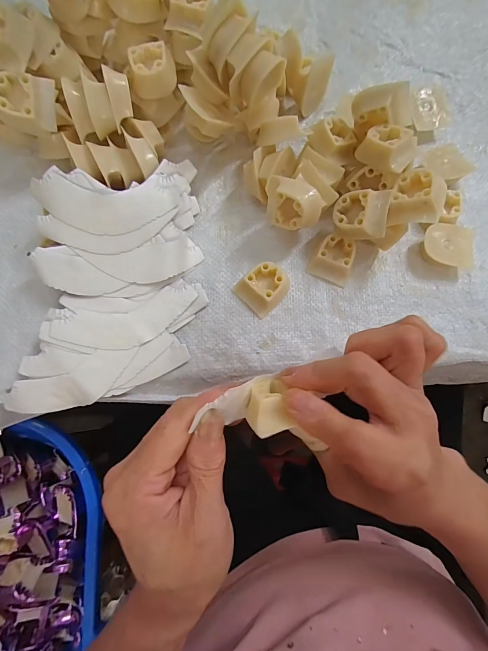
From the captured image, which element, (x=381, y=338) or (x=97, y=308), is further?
(x=97, y=308)

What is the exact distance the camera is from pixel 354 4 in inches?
13.99

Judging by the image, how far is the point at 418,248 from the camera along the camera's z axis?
302 millimetres

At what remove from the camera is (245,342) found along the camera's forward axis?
0.278 meters

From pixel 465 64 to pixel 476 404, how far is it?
938mm

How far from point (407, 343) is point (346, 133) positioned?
21.7 centimetres

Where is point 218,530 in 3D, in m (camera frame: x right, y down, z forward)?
(-0.012, 0.097, 0.153)

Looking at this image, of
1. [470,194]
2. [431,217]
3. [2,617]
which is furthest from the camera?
[2,617]

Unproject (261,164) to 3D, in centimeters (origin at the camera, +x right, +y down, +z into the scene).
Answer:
(1.5, -13.9, 27.9)

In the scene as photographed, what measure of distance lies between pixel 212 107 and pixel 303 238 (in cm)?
13.5

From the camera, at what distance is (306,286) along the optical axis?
0.959ft

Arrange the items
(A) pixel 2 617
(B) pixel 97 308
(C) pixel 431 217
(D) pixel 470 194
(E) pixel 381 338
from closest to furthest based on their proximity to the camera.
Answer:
1. (E) pixel 381 338
2. (C) pixel 431 217
3. (B) pixel 97 308
4. (D) pixel 470 194
5. (A) pixel 2 617

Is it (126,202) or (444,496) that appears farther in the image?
(126,202)

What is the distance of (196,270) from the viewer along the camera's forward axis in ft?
0.963

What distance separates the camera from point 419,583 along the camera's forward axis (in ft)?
0.819

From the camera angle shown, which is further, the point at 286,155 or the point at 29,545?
the point at 29,545

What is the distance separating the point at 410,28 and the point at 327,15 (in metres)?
0.090

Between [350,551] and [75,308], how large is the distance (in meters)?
0.321

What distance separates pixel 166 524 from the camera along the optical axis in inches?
5.87

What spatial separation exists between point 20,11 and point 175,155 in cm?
14.6

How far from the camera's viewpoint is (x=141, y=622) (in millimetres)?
163

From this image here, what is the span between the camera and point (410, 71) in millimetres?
339

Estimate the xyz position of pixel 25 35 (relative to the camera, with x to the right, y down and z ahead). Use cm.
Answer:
(-16.7, -22.1, 24.6)
